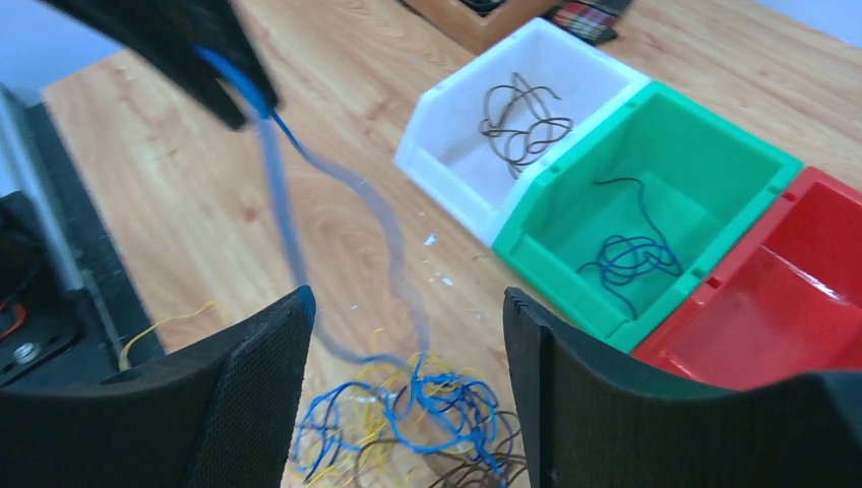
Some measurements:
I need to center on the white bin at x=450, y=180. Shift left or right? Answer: Right.
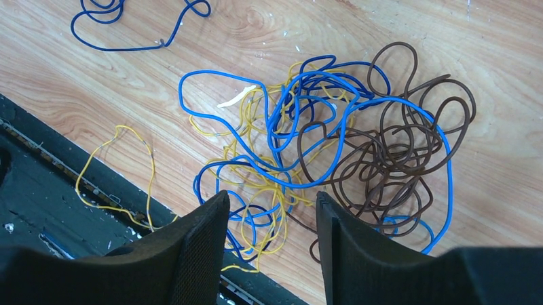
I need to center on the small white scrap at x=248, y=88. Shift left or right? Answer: Left.
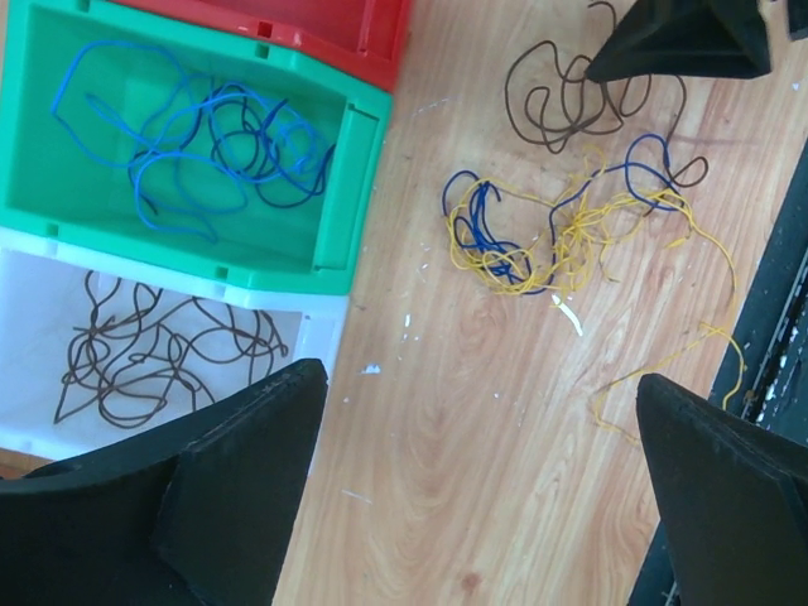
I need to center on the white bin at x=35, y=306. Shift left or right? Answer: Left.
